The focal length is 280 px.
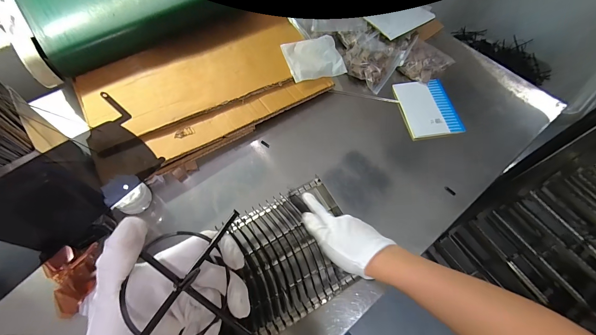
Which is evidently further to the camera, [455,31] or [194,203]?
[455,31]

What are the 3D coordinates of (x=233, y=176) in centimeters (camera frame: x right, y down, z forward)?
(-13.5, 2.0, 58.2)

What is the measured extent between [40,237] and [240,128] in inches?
16.68

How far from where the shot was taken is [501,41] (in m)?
1.85

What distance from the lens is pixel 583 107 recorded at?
84.1 centimetres

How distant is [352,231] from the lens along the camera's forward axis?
0.38 m

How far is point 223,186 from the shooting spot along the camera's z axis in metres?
0.57

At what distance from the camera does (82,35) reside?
0.64 metres

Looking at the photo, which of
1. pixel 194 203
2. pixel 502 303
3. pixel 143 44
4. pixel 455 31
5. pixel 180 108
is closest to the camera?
pixel 502 303

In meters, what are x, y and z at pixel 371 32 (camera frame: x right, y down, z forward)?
(0.204, -0.375, 0.767)

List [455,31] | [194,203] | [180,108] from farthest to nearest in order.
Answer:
[455,31]
[180,108]
[194,203]

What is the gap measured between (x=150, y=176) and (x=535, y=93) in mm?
922

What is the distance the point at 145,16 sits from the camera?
28.01 inches

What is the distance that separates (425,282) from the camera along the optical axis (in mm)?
338

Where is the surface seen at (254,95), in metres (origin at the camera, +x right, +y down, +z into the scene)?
(-0.107, -0.178, 0.678)

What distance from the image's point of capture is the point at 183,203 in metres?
0.55

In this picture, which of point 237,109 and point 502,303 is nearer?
point 502,303

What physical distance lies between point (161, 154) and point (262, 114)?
0.23 meters

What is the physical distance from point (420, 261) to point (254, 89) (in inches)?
20.81

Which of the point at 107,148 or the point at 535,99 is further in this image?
the point at 535,99

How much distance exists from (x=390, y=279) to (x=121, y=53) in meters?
0.81

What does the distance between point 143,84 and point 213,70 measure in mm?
169

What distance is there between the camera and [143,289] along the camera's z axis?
0.715 ft
